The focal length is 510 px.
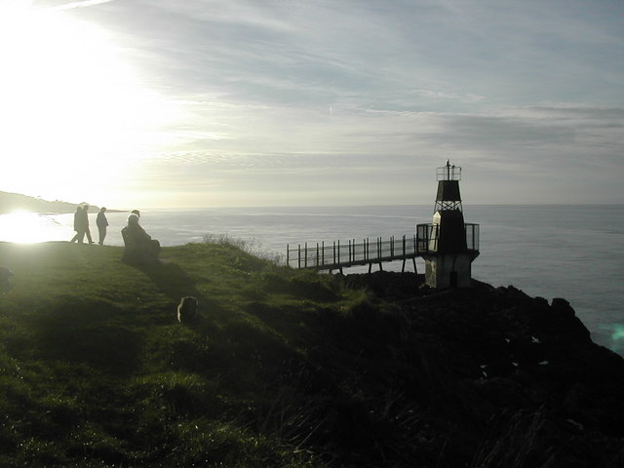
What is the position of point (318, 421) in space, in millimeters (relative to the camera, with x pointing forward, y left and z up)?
(8945, -112, -3304)

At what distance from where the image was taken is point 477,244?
4334 cm

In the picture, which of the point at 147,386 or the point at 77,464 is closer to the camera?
the point at 77,464

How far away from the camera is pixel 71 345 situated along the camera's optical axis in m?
9.68

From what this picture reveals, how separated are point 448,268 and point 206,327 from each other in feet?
103

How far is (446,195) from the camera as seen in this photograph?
4112 cm

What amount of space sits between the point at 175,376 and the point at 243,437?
203cm

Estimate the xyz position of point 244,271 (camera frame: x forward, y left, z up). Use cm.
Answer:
(1912, 255, -141)

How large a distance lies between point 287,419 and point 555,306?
3159 cm

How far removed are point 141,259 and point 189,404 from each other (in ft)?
33.5

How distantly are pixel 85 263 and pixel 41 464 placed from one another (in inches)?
463

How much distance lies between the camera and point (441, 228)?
132ft

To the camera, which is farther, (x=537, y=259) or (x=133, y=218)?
(x=537, y=259)

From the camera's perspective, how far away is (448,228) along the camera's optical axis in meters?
40.3

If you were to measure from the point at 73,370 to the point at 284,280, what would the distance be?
396 inches

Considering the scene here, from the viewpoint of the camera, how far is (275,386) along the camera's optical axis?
392 inches

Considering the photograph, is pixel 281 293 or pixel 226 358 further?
pixel 281 293

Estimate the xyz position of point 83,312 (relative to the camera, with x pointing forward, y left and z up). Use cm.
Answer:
(1145, 515, -177)

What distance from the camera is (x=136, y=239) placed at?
17.5m

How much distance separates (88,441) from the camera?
685cm

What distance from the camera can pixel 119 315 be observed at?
11750 millimetres

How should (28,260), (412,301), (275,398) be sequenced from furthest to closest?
(412,301), (28,260), (275,398)

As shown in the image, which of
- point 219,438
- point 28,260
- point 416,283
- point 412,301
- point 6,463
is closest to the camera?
point 6,463
